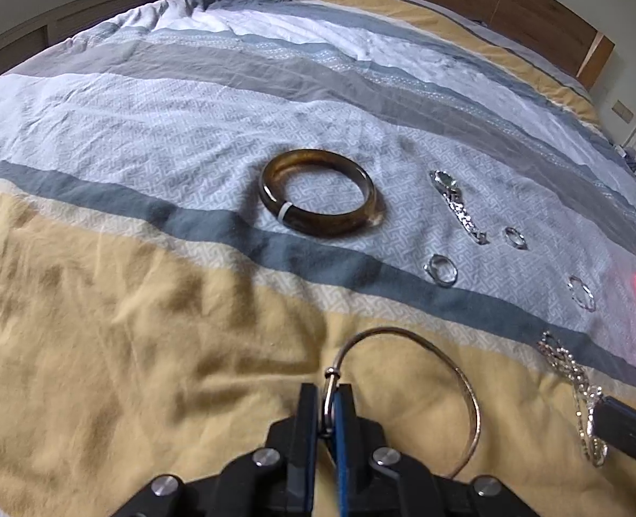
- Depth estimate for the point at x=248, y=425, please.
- It's 11.1 centimeters away.
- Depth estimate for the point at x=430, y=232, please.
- It's 20.7 centimeters away.
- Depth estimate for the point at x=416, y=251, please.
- It's 19.3 centimeters away.
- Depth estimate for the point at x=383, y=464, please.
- It's 6.9 centimeters away.
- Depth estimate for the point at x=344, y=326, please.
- It's 15.5 centimeters away.
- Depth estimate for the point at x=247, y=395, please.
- It's 11.7 centimeters away.
